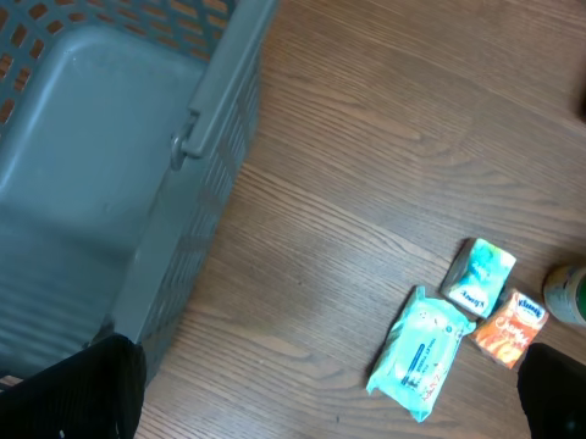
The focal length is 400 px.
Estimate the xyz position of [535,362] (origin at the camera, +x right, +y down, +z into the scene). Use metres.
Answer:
(0.055, 0.033, 0.085)

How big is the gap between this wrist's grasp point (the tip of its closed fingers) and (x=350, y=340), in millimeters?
361

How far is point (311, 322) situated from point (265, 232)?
11.3 cm

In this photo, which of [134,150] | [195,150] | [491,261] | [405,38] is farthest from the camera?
[405,38]

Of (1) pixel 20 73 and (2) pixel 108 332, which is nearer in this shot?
(2) pixel 108 332

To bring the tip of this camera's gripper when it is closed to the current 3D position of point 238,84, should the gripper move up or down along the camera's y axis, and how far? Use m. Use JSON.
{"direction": "up", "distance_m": 0.098}

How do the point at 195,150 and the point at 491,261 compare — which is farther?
the point at 491,261

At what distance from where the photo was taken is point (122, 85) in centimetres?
44.6

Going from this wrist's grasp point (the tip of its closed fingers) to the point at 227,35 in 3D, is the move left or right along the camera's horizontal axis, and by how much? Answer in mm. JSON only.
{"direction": "left", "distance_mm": 38}

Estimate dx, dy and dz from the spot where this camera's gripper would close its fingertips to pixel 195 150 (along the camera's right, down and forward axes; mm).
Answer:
(-52, -66, 92)

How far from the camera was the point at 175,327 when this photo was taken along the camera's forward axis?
0.428m

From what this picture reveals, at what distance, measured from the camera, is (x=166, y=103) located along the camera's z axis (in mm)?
444

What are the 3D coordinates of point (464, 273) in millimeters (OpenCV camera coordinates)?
(186, 59, 413)

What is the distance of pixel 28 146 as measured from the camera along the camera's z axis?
43.9cm

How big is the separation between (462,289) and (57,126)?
0.465 m

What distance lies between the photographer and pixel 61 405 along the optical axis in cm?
7.5

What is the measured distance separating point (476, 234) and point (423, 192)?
8.0cm

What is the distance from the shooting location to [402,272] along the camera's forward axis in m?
0.442

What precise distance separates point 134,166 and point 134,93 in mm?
81

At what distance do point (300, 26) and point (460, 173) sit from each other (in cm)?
25.9

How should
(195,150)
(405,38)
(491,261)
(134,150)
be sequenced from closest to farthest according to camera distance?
(195,150) → (491,261) → (134,150) → (405,38)

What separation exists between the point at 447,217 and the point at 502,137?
121mm

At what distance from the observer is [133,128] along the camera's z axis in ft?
1.450

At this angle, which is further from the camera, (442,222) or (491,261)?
(442,222)

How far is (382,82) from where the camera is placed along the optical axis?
1.522 feet

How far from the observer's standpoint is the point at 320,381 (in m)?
0.433

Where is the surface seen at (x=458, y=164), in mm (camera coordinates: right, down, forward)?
(196, -66, 453)
